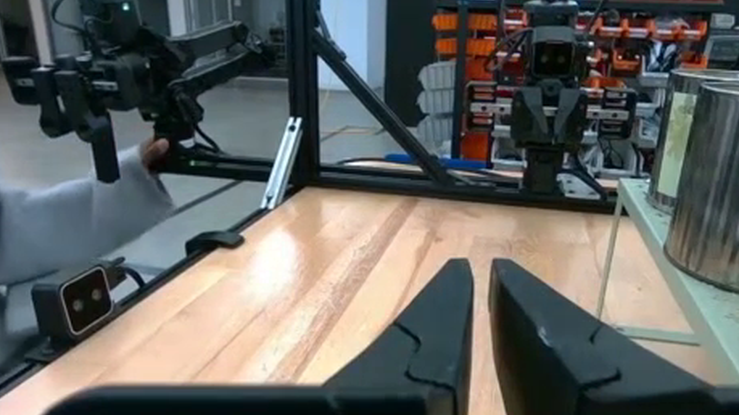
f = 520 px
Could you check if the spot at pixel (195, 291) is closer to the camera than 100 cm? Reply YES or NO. YES
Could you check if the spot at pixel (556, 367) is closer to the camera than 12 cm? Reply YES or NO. YES
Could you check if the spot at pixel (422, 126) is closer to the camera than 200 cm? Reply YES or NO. NO
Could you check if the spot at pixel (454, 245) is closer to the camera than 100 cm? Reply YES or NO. YES
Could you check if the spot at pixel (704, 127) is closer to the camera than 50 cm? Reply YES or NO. YES
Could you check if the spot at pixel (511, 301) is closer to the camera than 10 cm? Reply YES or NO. YES
